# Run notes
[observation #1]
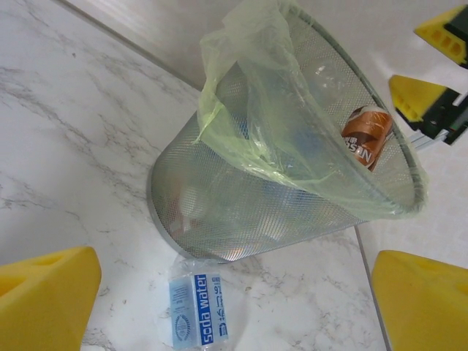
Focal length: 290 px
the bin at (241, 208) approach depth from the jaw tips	7in
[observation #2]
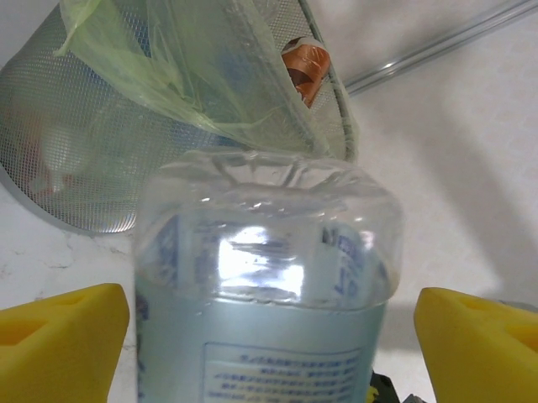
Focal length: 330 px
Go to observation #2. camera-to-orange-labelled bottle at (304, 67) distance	13in
